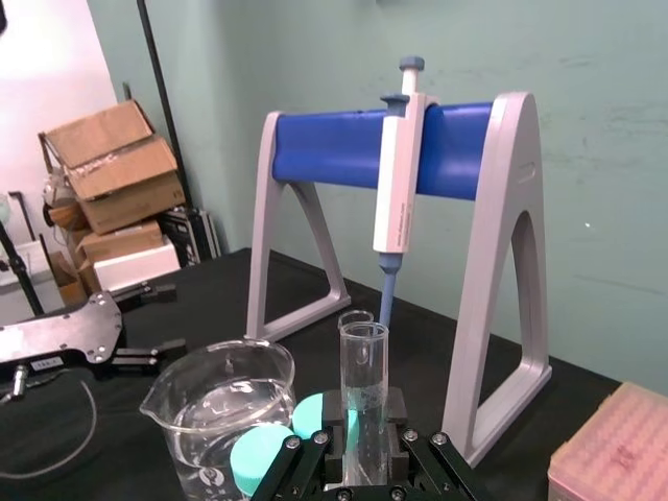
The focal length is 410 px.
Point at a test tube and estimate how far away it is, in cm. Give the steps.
Location: (365, 422)
Edge pixels: (342, 403), (385, 403)
Size in pixels = 385 − 342 = 43 px
True size ≈ 1.6 cm
Distance from the camera = focal length × true size / size in pixels = 410 × 1.6 / 43 = 15.3 cm
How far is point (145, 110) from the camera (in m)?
2.051
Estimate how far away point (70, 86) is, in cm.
223.3
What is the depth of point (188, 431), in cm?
23.3
